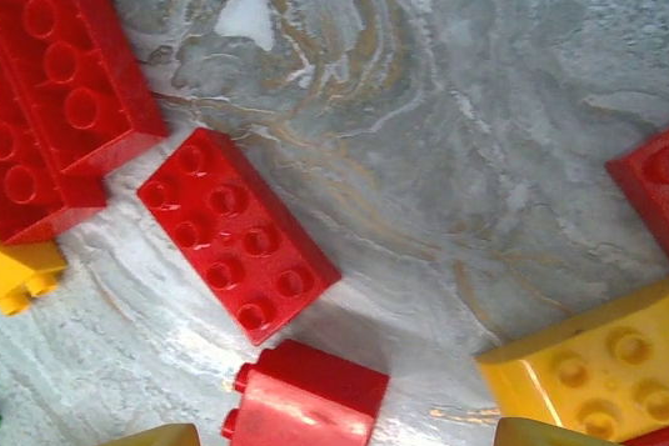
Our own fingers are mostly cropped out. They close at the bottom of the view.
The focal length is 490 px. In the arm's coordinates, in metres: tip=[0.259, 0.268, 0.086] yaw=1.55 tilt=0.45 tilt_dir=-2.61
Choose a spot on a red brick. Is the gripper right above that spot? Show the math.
Red brick: pixel (305, 422)
Spot straight below the gripper: (398, 353)
Offset right in the picture ≈ -0.022 m
Offset up in the picture ≈ -0.012 m
Picture right, in the arm's axes = (cos(yaw), sin(yaw)) = (cos(1.55), sin(1.55)) = (0.021, 1.000)
Picture up, in the arm's axes = (-sin(yaw), cos(yaw)) = (-1.000, 0.021)
Move = offset right · picture right + offset up · picture up = -0.022 · (0.021, 1.000) + (-0.012) · (-1.000, 0.021) = (0.012, -0.022) m
Goal = tip + move = (0.259, 0.268) + (0.012, -0.022) = (0.271, 0.246) m
Distance to move = √(0.012² + (-0.022)²) = 0.025 m
Lined up (within 0.02 m)? 0.025 ≥ 0.02, so no
